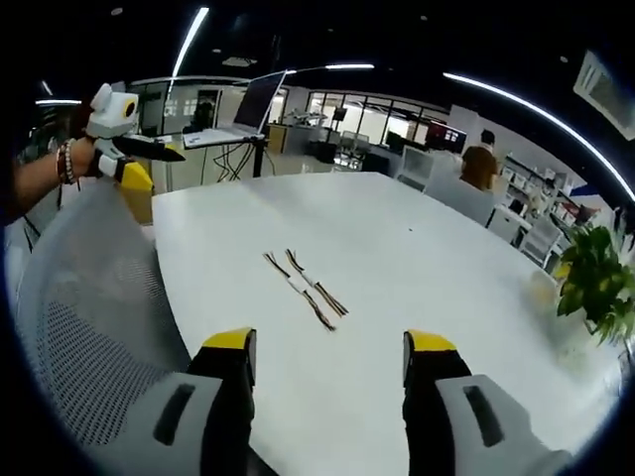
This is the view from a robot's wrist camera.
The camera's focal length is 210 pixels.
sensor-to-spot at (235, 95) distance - 4.284 m
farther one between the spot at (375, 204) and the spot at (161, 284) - the spot at (375, 204)
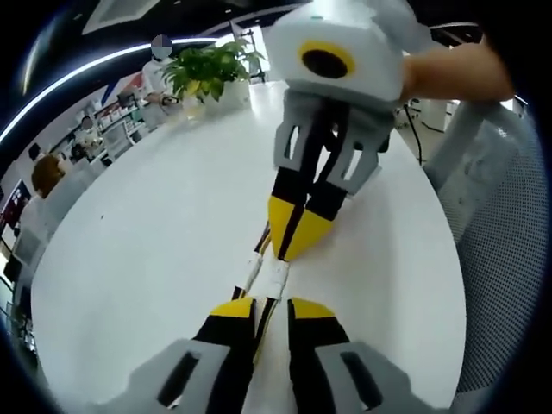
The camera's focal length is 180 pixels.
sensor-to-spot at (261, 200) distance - 0.211 m
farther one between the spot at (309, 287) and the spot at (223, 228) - the spot at (223, 228)
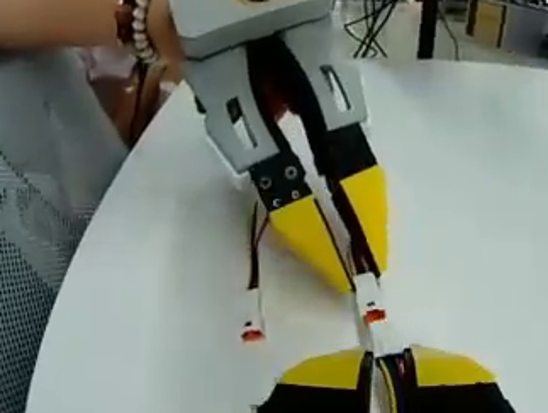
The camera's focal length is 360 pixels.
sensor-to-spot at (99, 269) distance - 0.212 m
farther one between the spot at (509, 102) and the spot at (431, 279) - the spot at (509, 102)
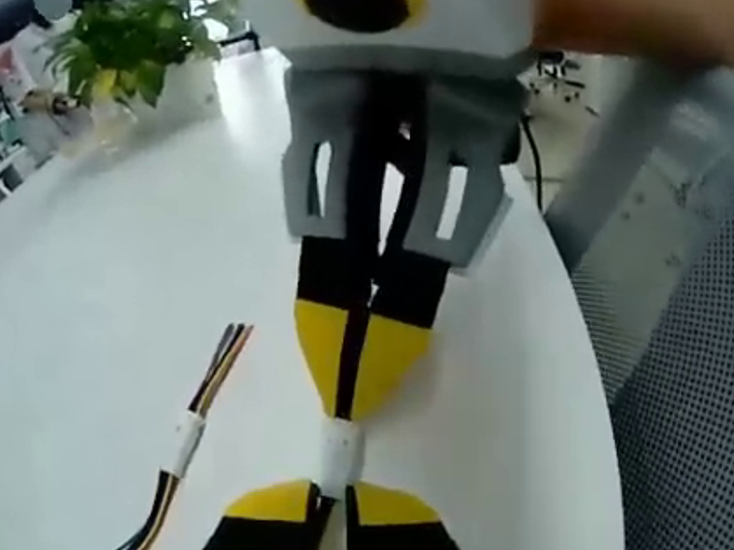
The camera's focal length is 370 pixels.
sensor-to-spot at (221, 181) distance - 0.368 m
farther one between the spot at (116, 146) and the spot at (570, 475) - the spot at (116, 146)
